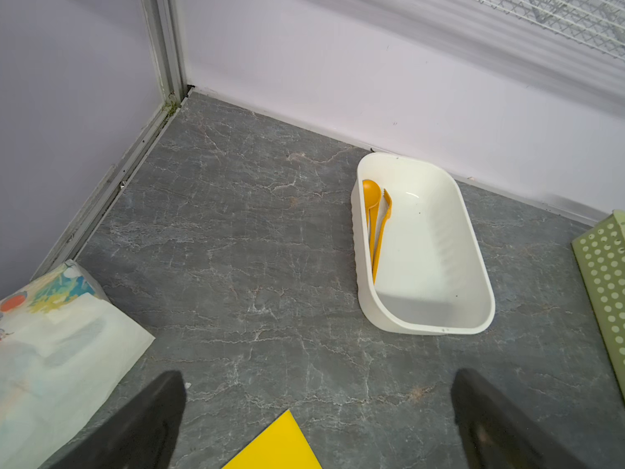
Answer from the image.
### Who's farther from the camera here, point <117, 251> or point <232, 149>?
Point <232, 149>

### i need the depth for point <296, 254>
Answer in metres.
0.382 m

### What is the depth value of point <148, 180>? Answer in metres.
0.383 m

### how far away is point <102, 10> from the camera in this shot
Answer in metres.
0.324 m

